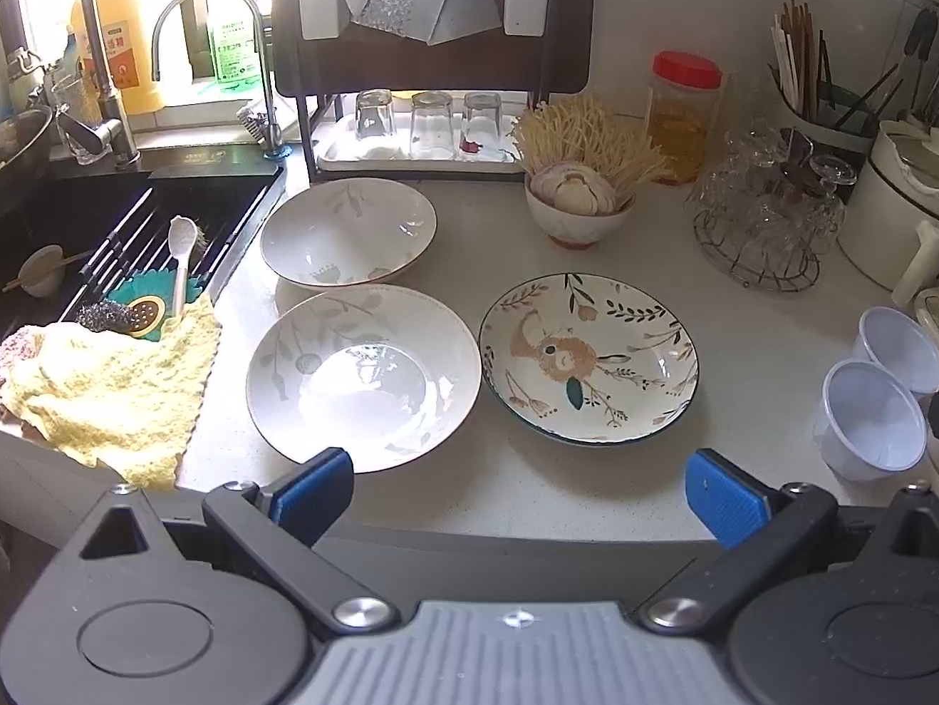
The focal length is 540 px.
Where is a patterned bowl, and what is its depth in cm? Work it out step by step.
Pixel: (583, 356)
Edge pixels: (483, 367), (695, 351)
Size in the image = √((695 − 483)² + (367 − 351)²) = 213 px
Physical size ≈ 18.3 cm
Distance from the camera = focal length × physical size / size in the image = 540 × 18.3 / 213 = 46.4 cm
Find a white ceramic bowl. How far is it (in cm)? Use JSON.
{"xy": [350, 231], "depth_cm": 56.5}
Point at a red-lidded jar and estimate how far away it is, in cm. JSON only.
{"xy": [686, 83], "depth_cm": 60.3}
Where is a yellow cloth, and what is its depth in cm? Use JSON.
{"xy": [112, 398], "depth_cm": 37.6}
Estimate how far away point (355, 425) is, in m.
0.40
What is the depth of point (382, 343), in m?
0.45
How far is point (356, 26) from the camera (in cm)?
53.8
